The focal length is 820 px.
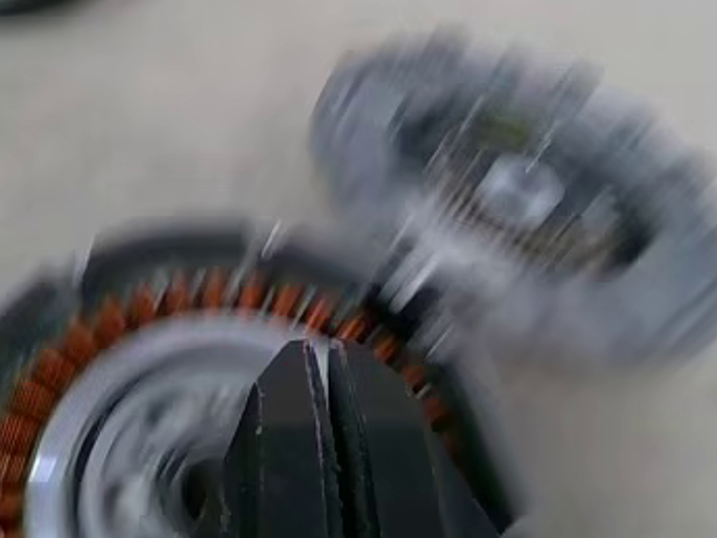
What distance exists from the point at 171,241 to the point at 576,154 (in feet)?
0.319

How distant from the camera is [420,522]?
0.069m

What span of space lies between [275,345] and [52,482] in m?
0.041

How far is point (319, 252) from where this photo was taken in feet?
0.473

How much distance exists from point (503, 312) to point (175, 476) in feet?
0.204

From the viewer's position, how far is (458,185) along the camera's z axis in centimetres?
17.2

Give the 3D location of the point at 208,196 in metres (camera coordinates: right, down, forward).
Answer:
(-0.033, -0.016, 0.177)

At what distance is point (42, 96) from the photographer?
0.180 m

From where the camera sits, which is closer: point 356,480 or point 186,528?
point 356,480

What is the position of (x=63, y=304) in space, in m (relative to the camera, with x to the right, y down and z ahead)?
(-0.048, 0.006, 0.130)

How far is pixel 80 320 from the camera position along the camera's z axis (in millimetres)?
129

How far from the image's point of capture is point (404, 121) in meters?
0.179

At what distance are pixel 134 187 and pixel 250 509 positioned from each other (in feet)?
0.388

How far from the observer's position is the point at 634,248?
6.88 inches

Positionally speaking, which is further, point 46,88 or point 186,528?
point 46,88

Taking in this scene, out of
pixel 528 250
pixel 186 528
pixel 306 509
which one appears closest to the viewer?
pixel 306 509

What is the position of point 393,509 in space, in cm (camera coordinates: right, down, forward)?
(0.3, 2.0, 6.9)

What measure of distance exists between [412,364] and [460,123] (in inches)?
2.78

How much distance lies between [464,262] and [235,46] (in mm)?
89

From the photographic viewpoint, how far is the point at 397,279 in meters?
0.142

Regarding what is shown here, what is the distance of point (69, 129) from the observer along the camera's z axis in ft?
0.582

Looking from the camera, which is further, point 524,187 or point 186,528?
point 524,187

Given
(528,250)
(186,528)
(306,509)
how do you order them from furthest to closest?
(528,250) > (186,528) > (306,509)
